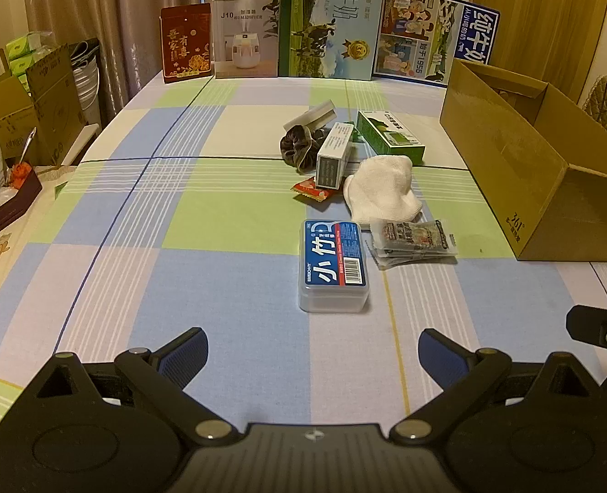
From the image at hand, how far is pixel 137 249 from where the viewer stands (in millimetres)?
320

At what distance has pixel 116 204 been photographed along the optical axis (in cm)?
36.9

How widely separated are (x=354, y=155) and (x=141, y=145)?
1.047 feet

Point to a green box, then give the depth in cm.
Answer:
(391,136), 41.3 cm

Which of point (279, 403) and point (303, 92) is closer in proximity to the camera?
point (279, 403)

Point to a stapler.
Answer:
(311, 115)

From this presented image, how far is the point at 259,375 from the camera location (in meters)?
0.237

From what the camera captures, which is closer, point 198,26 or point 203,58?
point 198,26

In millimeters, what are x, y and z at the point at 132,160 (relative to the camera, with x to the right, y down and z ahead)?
(-248, -124, 439)

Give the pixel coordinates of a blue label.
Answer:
[332,265]

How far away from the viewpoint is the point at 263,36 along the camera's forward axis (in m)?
0.609

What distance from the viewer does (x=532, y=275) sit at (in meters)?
0.305

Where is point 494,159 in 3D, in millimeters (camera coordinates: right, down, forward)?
(233, -108, 361)

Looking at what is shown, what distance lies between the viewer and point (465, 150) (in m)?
0.440

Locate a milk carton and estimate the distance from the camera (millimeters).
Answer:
(329, 18), 577 millimeters

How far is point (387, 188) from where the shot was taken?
1.077 ft

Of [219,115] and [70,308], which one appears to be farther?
[219,115]

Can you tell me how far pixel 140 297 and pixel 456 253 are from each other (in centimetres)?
30.0

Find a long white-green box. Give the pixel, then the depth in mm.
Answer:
(334, 152), 355 mm

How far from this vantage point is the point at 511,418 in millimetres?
55

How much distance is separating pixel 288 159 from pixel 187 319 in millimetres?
240

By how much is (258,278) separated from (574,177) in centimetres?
31.7

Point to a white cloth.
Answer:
[381,189]
